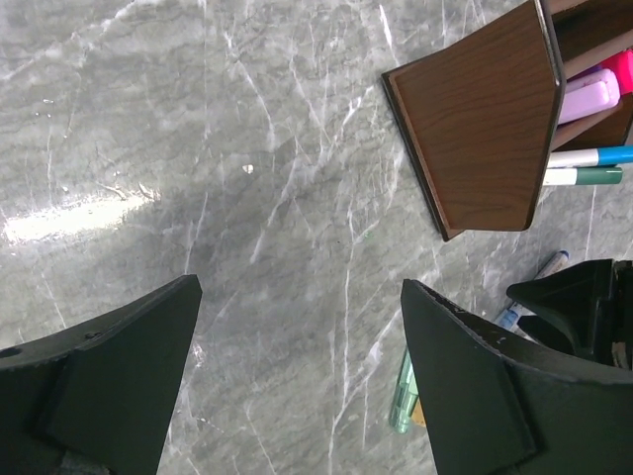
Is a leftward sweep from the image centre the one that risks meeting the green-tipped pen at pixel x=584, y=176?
No
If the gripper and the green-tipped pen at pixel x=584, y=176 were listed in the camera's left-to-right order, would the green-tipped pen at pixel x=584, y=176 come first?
No
